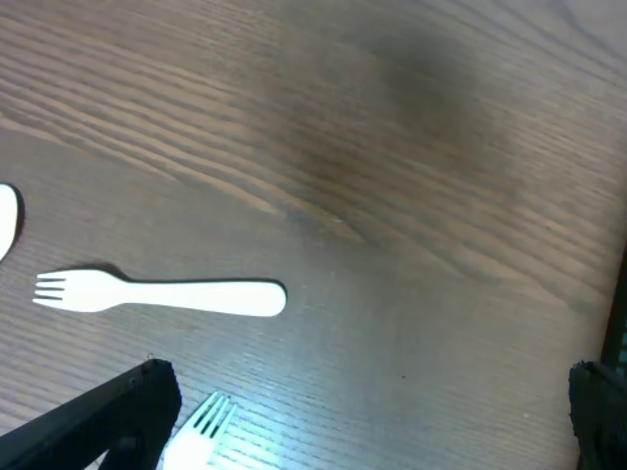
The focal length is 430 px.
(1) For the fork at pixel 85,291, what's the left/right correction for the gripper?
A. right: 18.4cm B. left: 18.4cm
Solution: B
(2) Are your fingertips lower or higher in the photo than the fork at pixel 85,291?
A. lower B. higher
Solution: A
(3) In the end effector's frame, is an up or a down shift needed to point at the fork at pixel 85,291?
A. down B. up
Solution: A
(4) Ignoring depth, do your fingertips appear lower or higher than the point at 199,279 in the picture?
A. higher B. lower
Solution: B
